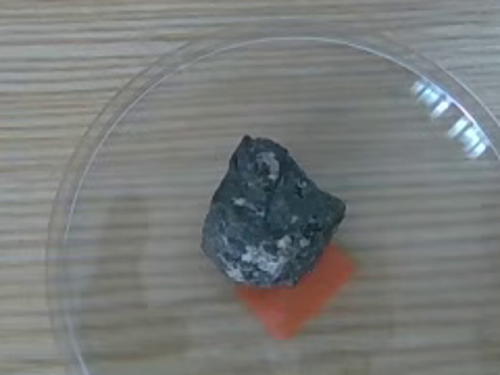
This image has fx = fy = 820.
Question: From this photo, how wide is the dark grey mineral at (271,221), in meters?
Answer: 0.024m, roughly.

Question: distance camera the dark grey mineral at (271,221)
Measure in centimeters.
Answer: About 15.6cm from the camera.

